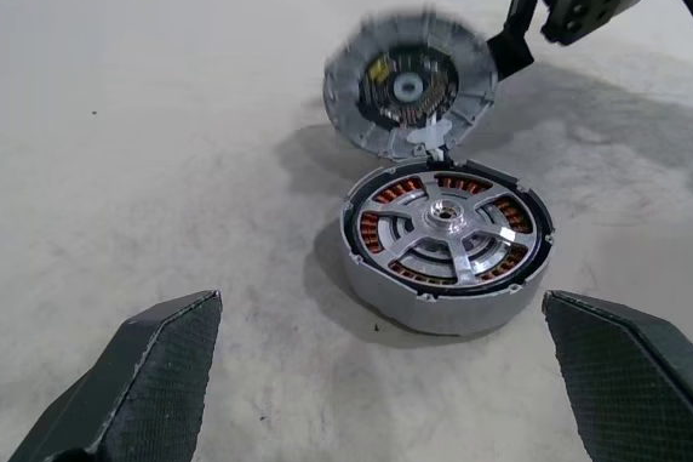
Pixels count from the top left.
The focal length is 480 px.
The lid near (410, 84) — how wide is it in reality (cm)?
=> 8.0 centimeters
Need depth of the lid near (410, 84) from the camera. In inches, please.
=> 9.6 inches
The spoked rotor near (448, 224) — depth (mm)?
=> 202 millimeters
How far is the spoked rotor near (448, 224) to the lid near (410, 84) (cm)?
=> 8.7 centimeters
